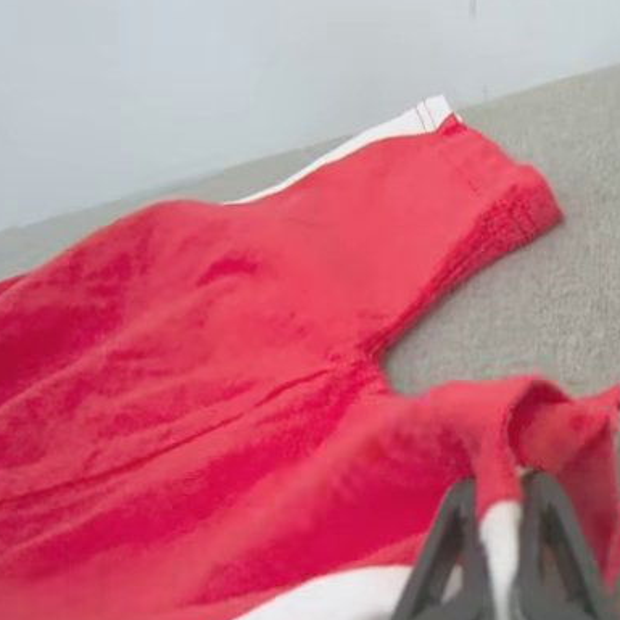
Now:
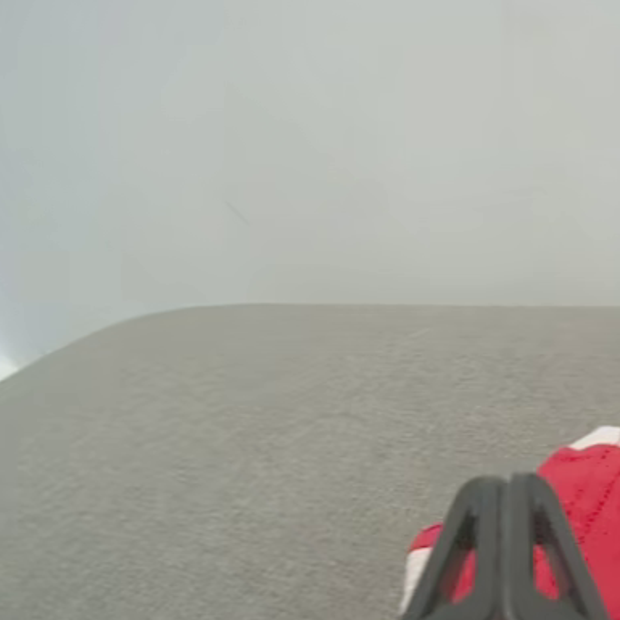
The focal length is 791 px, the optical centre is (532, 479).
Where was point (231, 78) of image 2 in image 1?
out of view
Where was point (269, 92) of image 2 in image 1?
out of view
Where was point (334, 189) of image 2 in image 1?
out of view
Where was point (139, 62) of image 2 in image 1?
out of view
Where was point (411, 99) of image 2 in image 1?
out of view
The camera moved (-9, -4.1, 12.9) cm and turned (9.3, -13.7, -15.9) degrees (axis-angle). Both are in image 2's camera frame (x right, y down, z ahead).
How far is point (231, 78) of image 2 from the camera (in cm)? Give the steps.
Same point in image 1: out of view, so can't triangulate
Depth ≈ 62.8 cm
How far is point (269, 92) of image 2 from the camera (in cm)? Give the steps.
Same point in image 1: out of view, so can't triangulate
Depth ≈ 61.9 cm
